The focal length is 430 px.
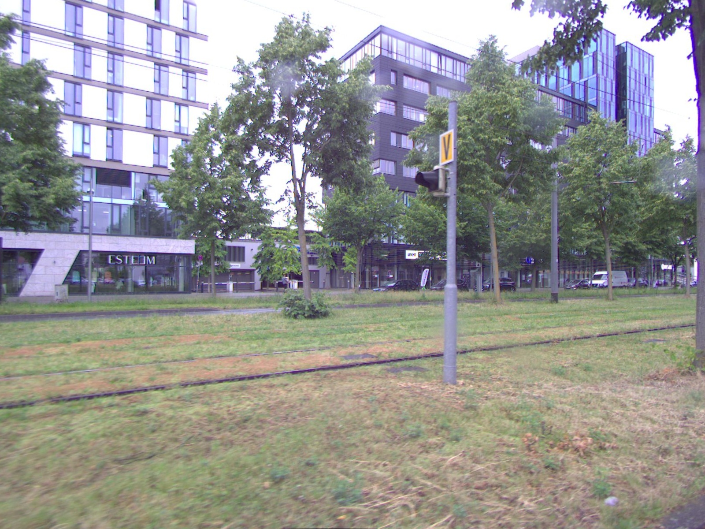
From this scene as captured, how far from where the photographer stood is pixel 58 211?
64.5 feet

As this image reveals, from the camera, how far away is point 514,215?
131 feet

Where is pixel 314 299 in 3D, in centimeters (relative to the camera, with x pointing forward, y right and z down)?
(1457, -129, 115)

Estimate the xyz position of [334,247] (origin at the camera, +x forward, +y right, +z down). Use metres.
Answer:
(51.55, -2.21, -1.93)

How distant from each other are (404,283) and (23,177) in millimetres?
22817

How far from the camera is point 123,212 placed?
3450 centimetres

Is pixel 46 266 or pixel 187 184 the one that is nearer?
pixel 187 184

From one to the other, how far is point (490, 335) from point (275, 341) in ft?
14.8

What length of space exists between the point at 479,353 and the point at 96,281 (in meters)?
34.0

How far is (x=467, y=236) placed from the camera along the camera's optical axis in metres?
37.0

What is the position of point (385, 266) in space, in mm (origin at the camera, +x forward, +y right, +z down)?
(53366, 3955, 199)

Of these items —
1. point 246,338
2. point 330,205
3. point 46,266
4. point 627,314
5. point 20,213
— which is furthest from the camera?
point 46,266

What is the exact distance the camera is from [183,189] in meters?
22.3

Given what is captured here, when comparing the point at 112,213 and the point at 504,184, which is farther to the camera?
the point at 112,213

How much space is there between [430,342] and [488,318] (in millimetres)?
5050

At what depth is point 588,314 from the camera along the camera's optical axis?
46.4 ft

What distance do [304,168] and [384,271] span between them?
3456 centimetres

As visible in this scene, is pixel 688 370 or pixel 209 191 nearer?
pixel 688 370

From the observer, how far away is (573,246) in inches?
1616

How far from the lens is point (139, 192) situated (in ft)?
116

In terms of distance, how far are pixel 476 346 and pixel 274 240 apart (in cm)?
4634

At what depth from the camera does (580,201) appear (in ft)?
83.4

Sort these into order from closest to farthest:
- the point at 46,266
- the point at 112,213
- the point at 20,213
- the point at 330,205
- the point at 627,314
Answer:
the point at 627,314
the point at 20,213
the point at 330,205
the point at 46,266
the point at 112,213
